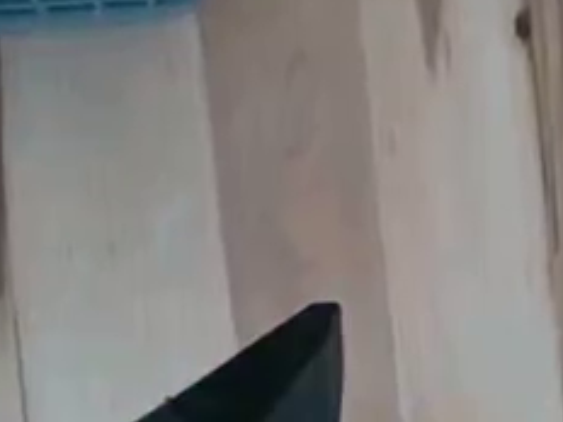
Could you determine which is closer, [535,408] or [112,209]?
[112,209]

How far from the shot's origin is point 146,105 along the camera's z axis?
0.212 meters

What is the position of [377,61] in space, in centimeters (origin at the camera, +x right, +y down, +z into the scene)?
(2.8, -4.2, 22.1)

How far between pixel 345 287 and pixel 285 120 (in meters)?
0.049

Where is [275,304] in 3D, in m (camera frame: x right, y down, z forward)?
(-0.001, 0.025, 0.220)

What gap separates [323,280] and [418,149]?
0.046 metres

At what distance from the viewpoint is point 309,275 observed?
0.221 m

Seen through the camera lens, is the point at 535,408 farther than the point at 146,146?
Yes

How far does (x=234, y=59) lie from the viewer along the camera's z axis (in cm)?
21.5

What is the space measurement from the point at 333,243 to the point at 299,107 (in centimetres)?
3.9

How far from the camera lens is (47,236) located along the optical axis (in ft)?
0.691

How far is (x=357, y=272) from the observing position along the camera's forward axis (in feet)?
0.732

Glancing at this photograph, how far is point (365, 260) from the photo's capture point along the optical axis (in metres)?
0.223

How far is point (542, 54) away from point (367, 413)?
118 millimetres

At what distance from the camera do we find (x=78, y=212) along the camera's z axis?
21.1 cm

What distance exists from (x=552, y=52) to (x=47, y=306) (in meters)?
0.158

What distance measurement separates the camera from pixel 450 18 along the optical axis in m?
0.223

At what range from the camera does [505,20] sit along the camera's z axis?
22.6 centimetres

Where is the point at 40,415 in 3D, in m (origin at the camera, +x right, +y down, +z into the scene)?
(-0.059, 0.052, 0.212)
